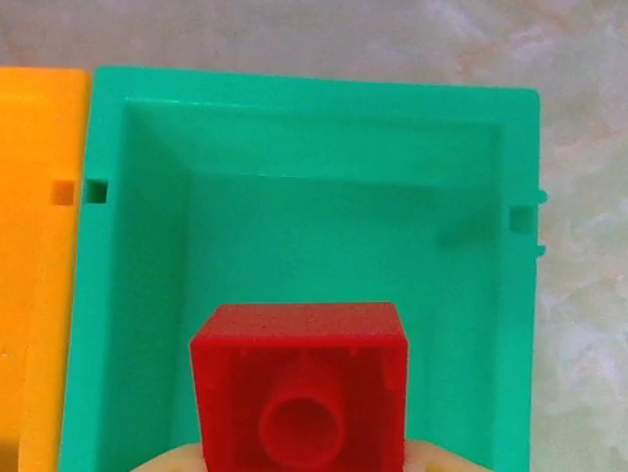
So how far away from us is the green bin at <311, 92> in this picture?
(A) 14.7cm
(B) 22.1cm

(A)

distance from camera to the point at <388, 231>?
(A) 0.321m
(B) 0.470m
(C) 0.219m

(C)

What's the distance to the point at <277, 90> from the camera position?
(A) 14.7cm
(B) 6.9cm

(A)

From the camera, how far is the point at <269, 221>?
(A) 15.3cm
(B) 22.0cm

(B)

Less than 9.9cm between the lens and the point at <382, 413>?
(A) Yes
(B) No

(A)

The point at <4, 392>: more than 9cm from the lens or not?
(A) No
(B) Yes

(B)

